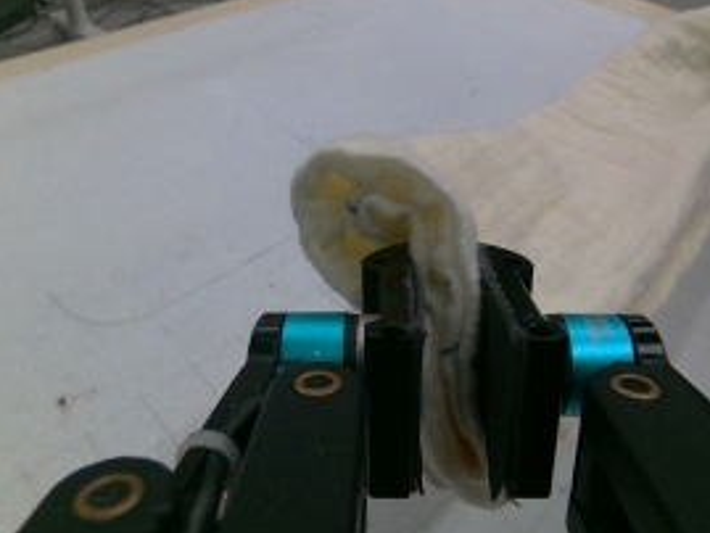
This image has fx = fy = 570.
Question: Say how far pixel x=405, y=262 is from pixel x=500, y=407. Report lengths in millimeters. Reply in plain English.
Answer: The Euclidean distance from pixel x=405, y=262 to pixel x=500, y=407 measures 29 millimeters.

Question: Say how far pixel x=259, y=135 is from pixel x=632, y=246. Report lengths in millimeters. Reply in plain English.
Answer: The Euclidean distance from pixel x=259, y=135 to pixel x=632, y=246 measures 217 millimeters.

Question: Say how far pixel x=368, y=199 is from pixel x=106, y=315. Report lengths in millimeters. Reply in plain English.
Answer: The Euclidean distance from pixel x=368, y=199 to pixel x=106, y=315 measures 161 millimeters.

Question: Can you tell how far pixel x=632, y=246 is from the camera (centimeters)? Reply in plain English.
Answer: Relative to the camera, pixel x=632, y=246 sits at a depth of 16.7 centimeters.

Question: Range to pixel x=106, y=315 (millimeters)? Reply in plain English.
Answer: Pixel x=106, y=315 has a depth from the camera of 229 millimeters.

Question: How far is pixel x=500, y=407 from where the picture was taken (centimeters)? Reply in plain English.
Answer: Pixel x=500, y=407 lies at roughly 8.3 centimeters from the camera.

